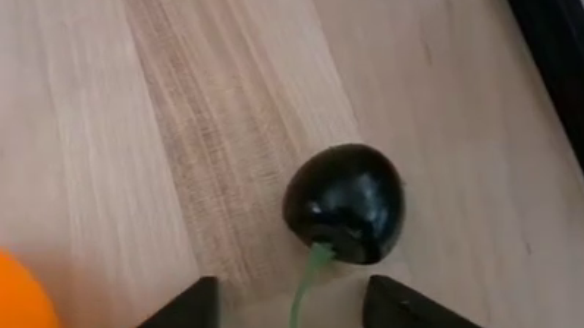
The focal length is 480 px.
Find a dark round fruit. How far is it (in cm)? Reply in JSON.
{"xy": [344, 199], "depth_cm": 8.4}
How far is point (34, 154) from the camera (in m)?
0.105
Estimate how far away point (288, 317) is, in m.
0.095
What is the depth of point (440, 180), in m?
0.097
